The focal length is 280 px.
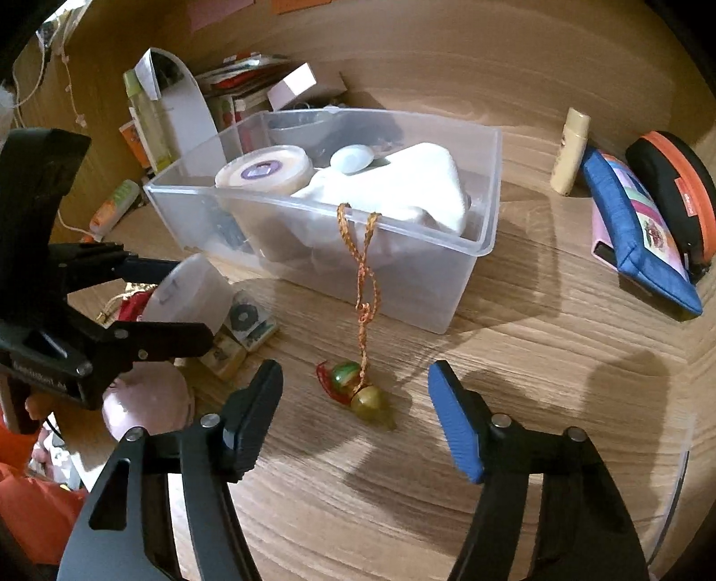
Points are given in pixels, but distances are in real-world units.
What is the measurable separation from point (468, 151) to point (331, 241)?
15.3 centimetres

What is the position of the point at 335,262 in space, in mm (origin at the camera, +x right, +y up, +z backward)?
(-10, 18, -140)

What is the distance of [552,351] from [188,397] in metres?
0.212

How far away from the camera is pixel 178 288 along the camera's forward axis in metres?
0.136

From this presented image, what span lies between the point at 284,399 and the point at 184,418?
2.32 inches

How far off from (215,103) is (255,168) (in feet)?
0.643

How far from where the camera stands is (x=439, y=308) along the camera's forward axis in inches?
5.12

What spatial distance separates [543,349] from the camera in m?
0.133

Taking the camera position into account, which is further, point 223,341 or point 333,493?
point 223,341

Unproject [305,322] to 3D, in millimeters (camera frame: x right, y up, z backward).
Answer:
(-29, -14, -163)

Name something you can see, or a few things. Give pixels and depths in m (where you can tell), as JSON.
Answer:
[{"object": "beaded charm", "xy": [358, 393], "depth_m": 0.119}, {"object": "black-orange case", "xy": [671, 188]}, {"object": "blue pouch", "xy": [640, 241]}, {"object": "cream tube", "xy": [568, 151], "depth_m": 0.183}]

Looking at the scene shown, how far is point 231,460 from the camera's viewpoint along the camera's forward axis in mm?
60

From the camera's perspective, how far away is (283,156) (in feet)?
0.546

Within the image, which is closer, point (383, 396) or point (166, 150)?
point (383, 396)

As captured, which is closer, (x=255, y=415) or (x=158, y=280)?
(x=255, y=415)

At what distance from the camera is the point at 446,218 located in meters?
0.108

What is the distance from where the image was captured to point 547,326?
0.463ft

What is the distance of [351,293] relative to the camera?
0.518 ft
